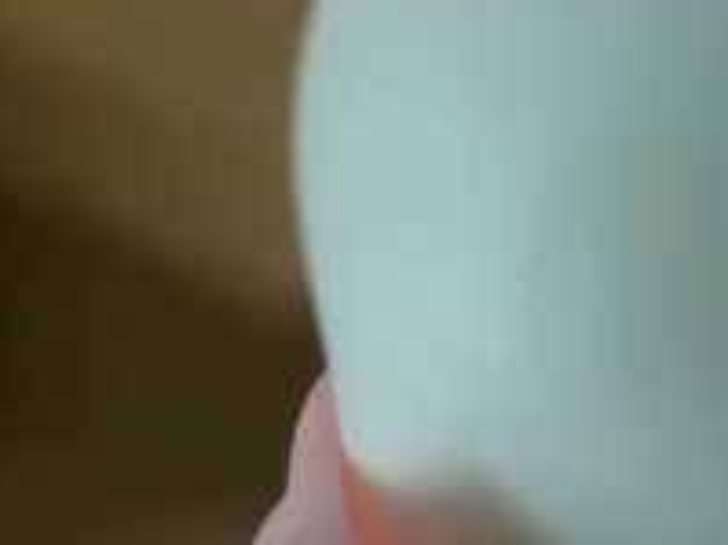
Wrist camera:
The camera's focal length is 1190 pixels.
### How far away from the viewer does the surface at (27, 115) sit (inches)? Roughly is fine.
12

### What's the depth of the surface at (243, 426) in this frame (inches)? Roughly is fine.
12

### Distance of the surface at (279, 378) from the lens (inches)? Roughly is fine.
12

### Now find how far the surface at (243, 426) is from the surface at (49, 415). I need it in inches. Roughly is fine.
2

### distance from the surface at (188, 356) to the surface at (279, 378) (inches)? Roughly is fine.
1

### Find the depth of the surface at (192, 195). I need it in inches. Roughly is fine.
11

